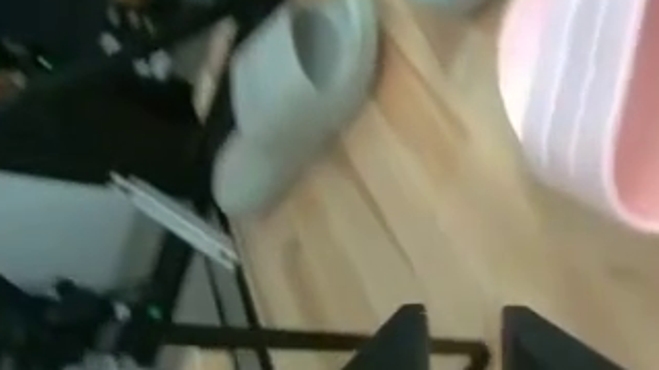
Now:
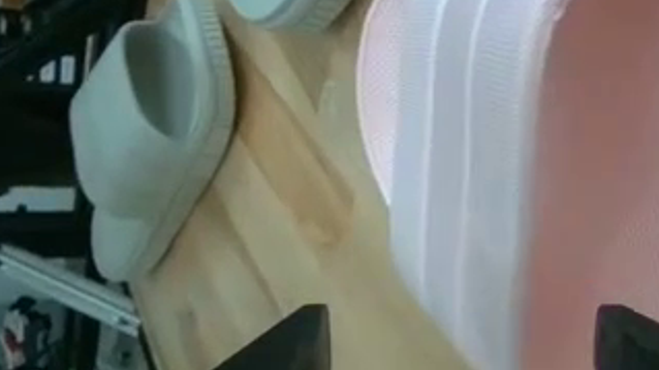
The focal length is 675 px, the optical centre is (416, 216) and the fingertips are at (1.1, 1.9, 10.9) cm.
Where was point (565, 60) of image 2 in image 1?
[650, 21]
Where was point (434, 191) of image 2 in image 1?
[560, 97]
